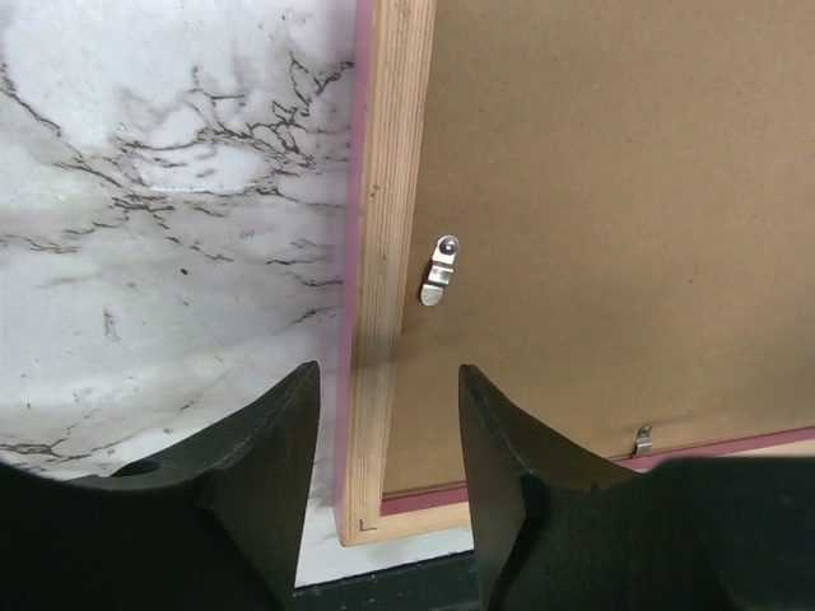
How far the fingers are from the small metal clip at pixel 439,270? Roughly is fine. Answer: approx. 0.04 m
